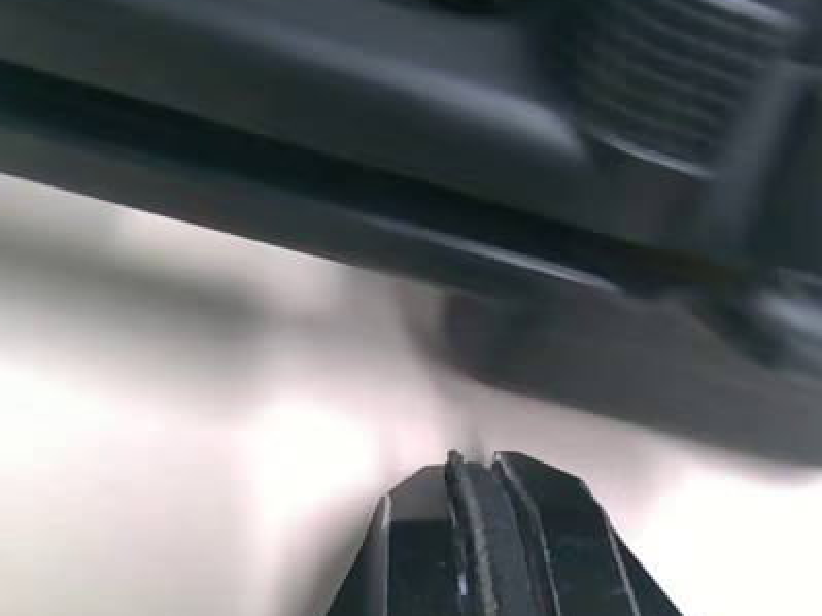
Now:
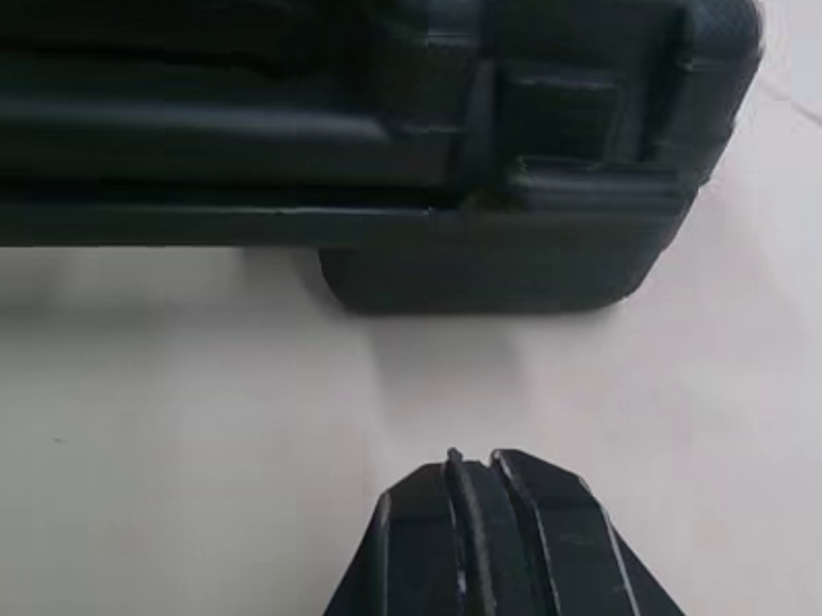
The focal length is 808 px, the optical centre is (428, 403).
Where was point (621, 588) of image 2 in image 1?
on the gripper
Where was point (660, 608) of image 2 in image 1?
on the gripper
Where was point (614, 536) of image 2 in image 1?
on the gripper
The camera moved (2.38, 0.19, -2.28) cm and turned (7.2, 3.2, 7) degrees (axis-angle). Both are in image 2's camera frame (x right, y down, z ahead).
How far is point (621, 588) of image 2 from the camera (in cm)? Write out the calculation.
Match in image 1: it moves with the camera, so can't triangulate
Depth ≈ 6.7 cm
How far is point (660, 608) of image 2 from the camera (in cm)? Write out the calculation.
Match in image 1: it moves with the camera, so can't triangulate
Depth ≈ 6.8 cm
